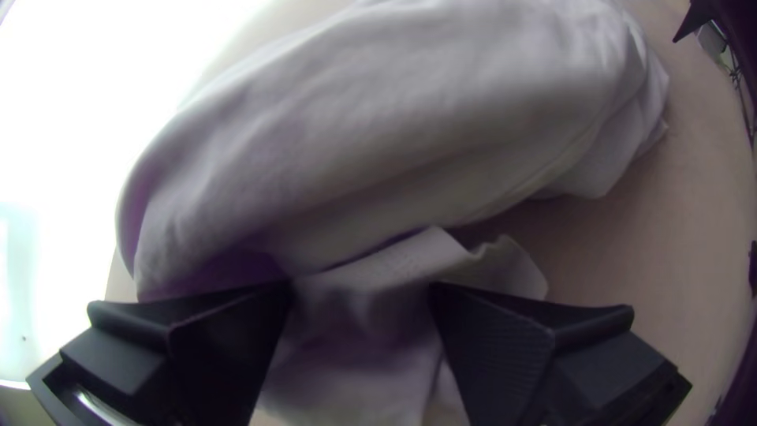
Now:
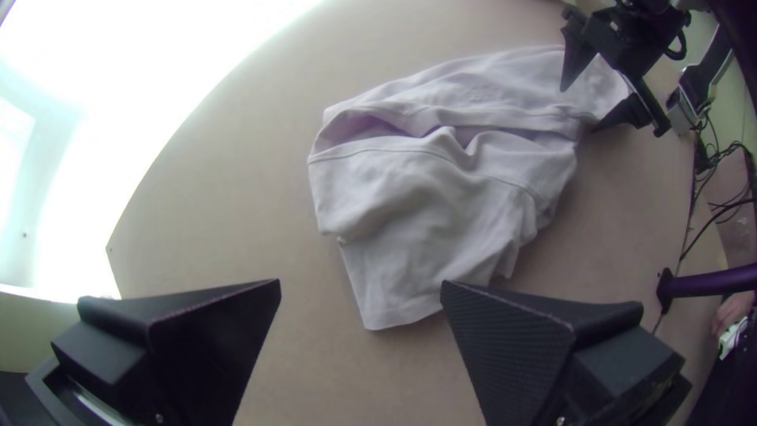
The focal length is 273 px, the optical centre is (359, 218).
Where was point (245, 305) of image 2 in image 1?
on the gripper
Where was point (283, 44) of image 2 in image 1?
[214, 72]
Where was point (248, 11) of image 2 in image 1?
[180, 48]
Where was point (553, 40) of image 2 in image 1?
out of view
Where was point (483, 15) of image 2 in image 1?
out of view
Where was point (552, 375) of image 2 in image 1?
on the gripper
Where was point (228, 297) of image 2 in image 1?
on the gripper
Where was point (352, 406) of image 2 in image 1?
out of view
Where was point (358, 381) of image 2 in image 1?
out of view
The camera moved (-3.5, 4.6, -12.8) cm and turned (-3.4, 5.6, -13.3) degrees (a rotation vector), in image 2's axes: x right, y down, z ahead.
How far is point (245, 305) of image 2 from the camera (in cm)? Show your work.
In image 1: it moves with the camera, so can't triangulate
Estimated depth ≈ 7.9 cm
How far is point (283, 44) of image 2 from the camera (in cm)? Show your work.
In image 1: (214, 72)
Lens distortion: too large to triangulate
Estimated depth ≈ 37.6 cm
